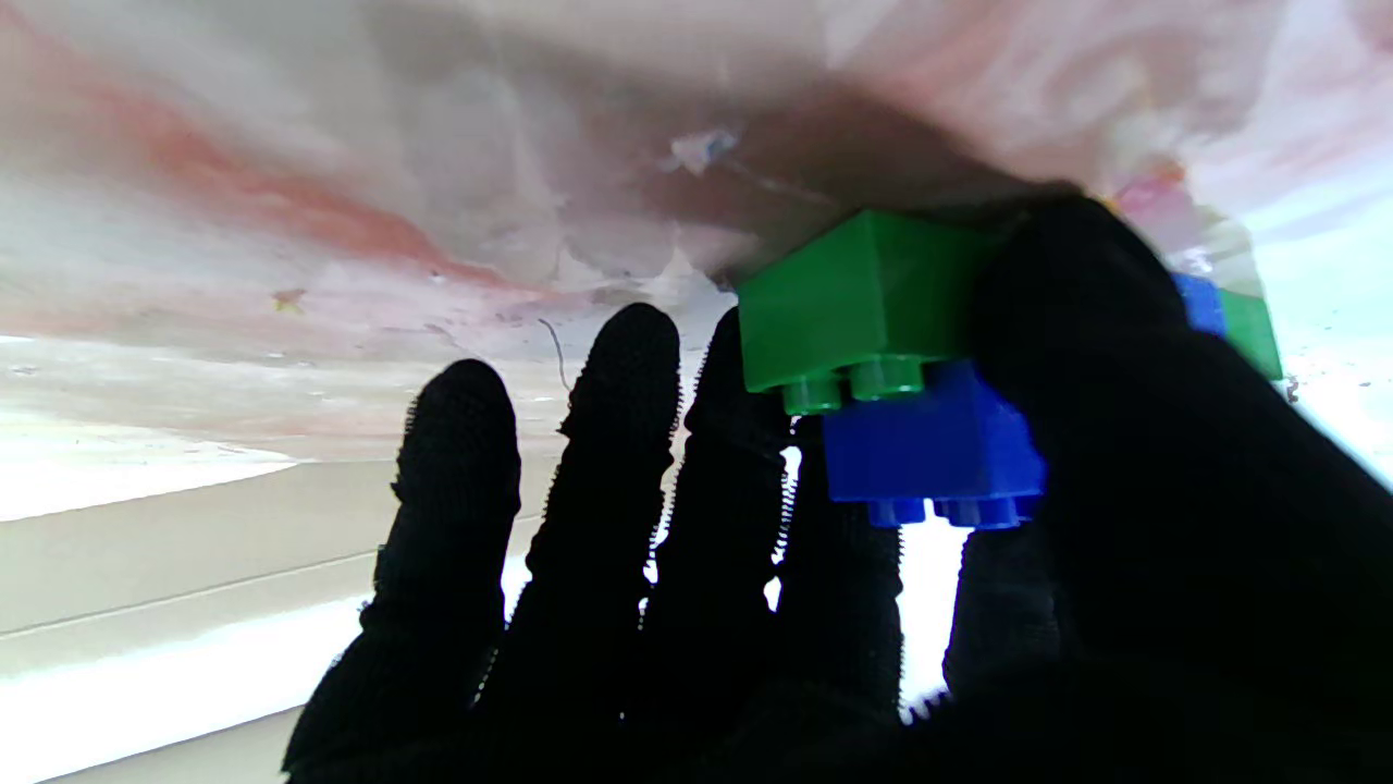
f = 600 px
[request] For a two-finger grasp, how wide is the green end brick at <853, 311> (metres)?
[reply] I'd say 0.024 metres.
